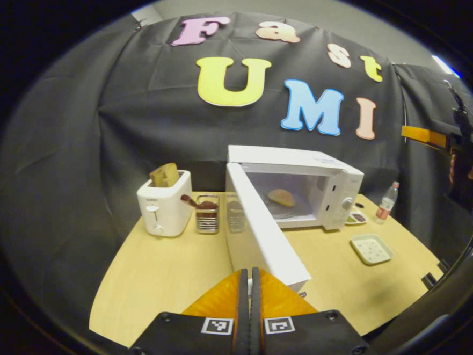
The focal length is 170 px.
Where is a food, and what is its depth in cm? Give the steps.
Position in the image: (281, 197)
Edges: (269, 191), (295, 202)
Span in the image = √((295 - 269)² + (202 - 191)²) = 28 px
Real span ≈ 11.3 cm
Depth = focal length · real span / span in the image = 170 · 11.3 / 28 = 68.6 cm
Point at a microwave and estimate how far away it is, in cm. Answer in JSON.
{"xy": [264, 168], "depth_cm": 46.0}
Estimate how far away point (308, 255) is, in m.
0.487
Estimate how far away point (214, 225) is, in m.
0.553
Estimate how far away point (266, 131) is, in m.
0.757
